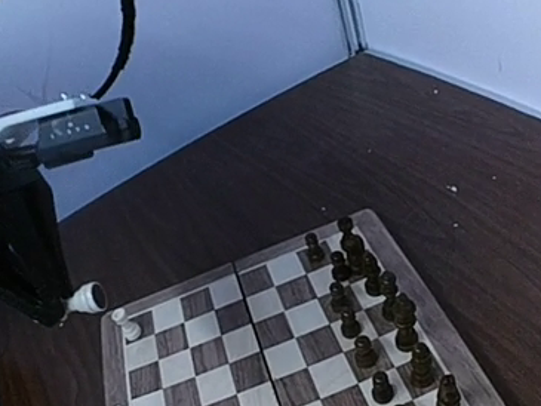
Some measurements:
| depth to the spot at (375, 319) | 385 mm |
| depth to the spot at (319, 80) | 779 mm |
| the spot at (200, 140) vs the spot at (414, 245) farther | The spot at (200, 140) |
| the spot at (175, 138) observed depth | 774 mm |
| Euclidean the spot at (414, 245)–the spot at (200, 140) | 387 mm |
